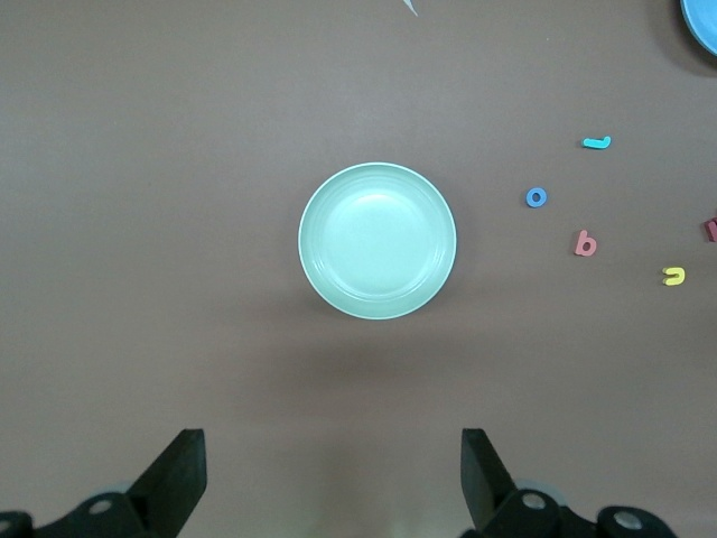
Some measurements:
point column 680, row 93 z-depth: 20.8 inches
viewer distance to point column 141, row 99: 21.3 inches
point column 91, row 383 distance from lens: 24.1 inches
